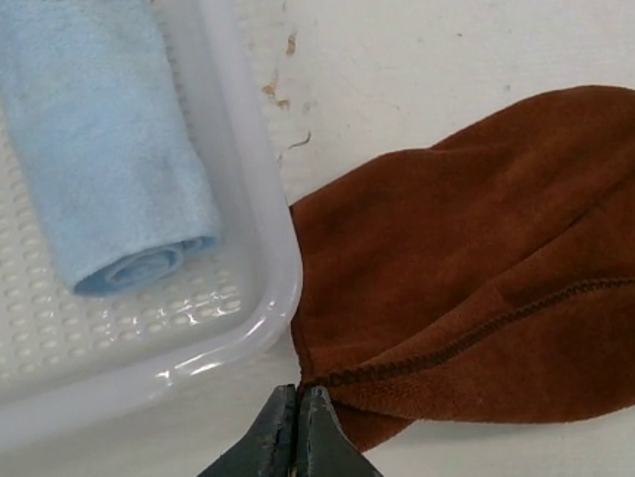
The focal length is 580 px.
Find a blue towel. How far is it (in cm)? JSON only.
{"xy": [111, 167], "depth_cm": 27.4}
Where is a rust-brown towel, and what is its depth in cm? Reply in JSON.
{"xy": [584, 257], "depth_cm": 30.7}
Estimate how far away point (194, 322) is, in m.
0.33
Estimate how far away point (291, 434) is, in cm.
10.9
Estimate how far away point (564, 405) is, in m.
0.29
